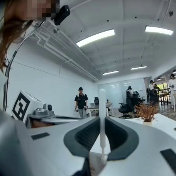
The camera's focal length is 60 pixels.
Question: How far does the camera sit from the spot at (76, 67)? Tell me briefly.
Answer: The estimated depth of the spot at (76, 67) from the camera is 2.92 metres.

Question: Distance from camera to the spot at (154, 95): does it exceed 0.6 metres?
Answer: Yes

Question: Has the spot at (93, 112) got more than 2.5 metres of space between it and the camera?
Answer: Yes

